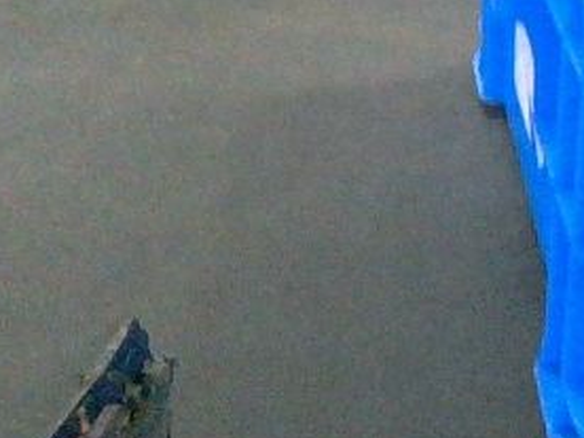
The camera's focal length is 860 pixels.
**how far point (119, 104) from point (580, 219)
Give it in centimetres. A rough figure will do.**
They're about 36 centimetres apart.

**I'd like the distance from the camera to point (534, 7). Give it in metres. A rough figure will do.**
Around 0.25 metres.

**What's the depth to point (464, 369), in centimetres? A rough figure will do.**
Close to 32 centimetres.

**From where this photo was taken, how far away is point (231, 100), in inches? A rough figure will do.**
It's 20 inches away.

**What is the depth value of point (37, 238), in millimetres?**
Somewhere near 420 millimetres.

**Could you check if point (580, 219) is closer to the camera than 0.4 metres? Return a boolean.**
True

